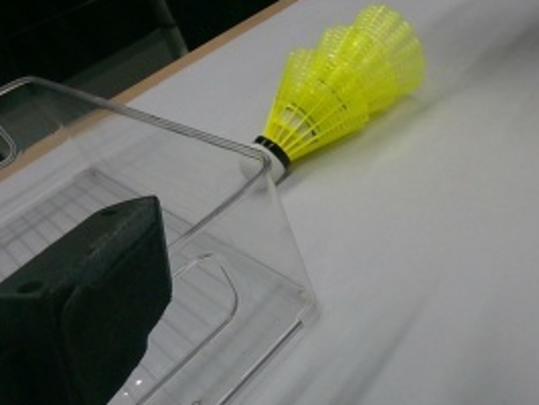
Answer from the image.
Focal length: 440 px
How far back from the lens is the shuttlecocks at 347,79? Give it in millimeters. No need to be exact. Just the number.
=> 268
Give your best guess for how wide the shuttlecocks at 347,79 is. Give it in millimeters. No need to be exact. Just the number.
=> 57
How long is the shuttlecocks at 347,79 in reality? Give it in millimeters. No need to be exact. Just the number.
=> 115
